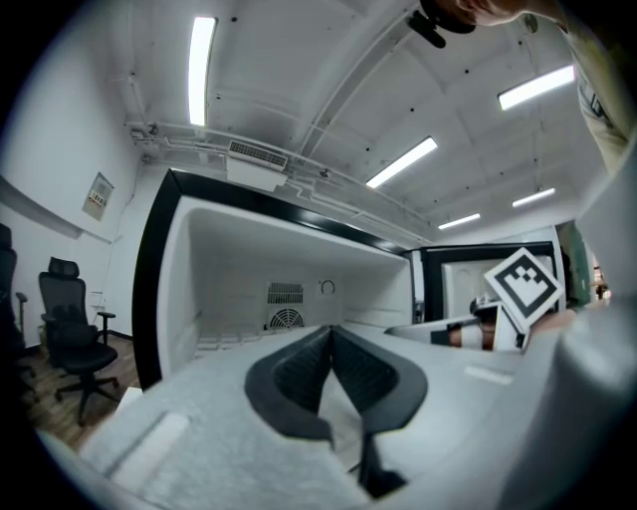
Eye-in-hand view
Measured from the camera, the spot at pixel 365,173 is 3022 millimetres away.
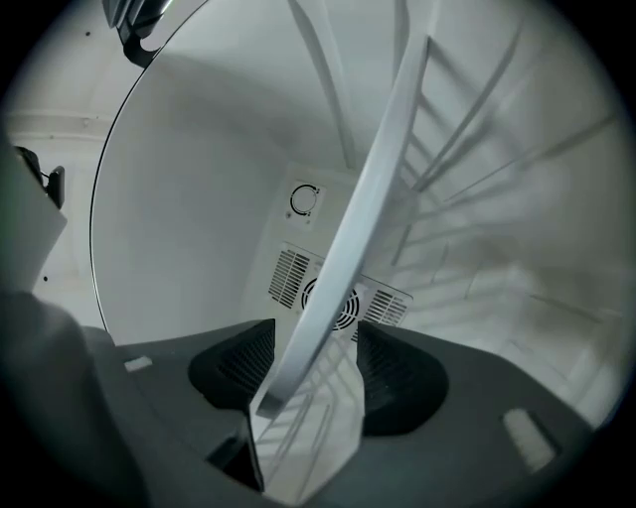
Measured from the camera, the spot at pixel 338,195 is 195 millimetres away.
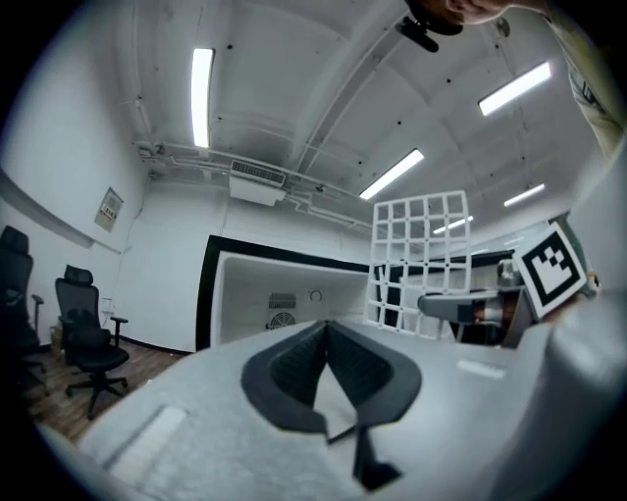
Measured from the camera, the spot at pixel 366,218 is 3667 millimetres away.
